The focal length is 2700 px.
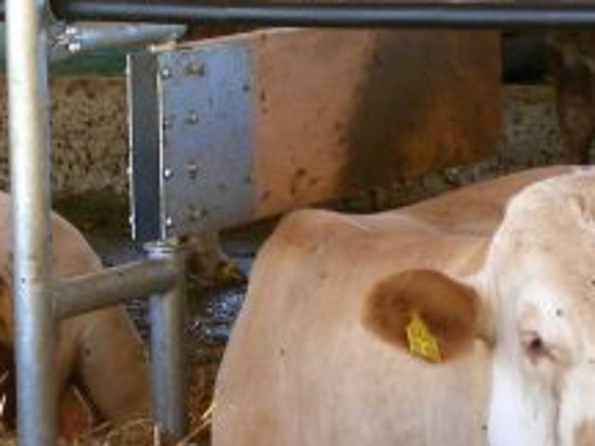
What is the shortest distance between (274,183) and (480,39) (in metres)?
0.75

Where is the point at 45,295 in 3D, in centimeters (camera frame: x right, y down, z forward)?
(-38, 11, 409)

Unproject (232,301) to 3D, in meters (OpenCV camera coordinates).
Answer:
(-0.19, 0.23, 7.77)

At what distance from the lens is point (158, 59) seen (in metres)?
4.14

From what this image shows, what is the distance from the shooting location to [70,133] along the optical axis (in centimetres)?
1001

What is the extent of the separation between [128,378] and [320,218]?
1164 millimetres

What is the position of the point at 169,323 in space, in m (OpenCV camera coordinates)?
(-0.21, 0.17, 4.47)

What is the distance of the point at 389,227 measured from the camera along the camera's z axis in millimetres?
4546

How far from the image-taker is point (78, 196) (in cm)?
994

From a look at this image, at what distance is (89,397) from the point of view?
5577 millimetres

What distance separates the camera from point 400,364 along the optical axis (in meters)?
4.14

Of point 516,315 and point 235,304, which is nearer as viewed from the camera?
point 516,315

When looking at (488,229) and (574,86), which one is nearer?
(488,229)

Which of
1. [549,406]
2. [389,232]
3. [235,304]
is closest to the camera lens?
[549,406]

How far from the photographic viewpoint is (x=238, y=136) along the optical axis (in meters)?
4.38

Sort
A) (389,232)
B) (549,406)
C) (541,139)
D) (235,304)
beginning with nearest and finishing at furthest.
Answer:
1. (549,406)
2. (389,232)
3. (235,304)
4. (541,139)

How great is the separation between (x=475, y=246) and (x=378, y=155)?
74cm

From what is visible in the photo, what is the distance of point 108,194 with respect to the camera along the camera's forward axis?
9.89 m

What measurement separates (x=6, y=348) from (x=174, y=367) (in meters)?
0.92

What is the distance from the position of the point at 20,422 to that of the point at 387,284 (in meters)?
0.67

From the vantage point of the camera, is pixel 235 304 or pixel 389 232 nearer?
pixel 389 232

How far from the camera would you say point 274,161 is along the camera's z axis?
4503 millimetres

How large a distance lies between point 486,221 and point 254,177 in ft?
1.48
